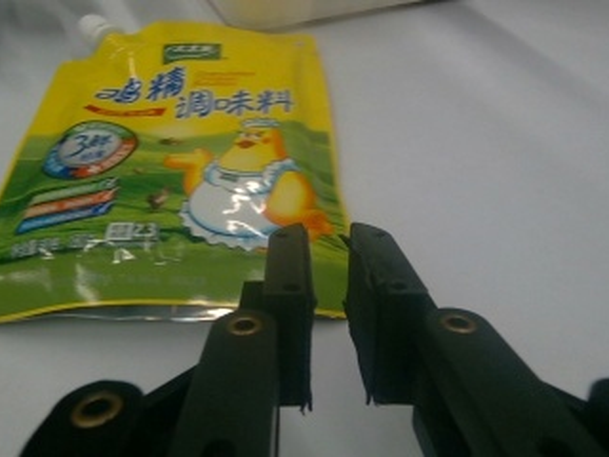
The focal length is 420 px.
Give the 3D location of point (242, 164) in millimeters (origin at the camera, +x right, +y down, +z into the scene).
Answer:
(-27, -27, 177)

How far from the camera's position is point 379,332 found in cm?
7.6

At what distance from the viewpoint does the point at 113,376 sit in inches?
5.39

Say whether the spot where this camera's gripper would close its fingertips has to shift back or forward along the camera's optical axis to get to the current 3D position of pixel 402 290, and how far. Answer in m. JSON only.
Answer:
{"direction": "back", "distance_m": 0.037}

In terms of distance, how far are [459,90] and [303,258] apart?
0.700 ft

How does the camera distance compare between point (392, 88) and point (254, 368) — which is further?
point (392, 88)

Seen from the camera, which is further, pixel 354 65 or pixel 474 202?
pixel 354 65

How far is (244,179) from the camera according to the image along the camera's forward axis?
171mm

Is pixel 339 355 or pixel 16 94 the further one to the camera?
pixel 16 94

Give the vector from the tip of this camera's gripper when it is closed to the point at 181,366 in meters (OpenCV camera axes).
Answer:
(-0.048, 0.041, 0.028)

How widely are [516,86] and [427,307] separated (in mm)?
241

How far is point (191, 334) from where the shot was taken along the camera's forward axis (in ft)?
0.486

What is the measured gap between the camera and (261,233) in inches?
6.10

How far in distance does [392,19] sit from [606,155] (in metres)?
0.171

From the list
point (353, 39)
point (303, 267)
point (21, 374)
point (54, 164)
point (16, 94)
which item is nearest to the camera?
point (303, 267)

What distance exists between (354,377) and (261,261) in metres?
0.051

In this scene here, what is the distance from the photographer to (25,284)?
0.138 meters

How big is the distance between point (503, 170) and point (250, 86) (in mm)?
137

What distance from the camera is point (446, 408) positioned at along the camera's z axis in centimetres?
6.3

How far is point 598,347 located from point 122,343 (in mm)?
174

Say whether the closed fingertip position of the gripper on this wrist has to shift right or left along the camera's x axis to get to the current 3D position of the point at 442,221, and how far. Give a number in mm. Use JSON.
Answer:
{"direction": "right", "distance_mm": 57}

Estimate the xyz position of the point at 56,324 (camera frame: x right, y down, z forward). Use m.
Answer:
(-0.090, 0.035, 0.146)

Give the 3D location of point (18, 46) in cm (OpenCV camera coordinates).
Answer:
(-18.3, -11.6, 25.7)

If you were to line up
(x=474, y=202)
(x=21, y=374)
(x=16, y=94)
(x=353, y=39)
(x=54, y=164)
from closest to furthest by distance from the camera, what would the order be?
(x=21, y=374)
(x=54, y=164)
(x=474, y=202)
(x=16, y=94)
(x=353, y=39)

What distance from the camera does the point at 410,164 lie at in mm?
211

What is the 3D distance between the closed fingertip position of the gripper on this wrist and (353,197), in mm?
87

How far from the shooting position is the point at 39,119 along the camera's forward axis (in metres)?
0.198
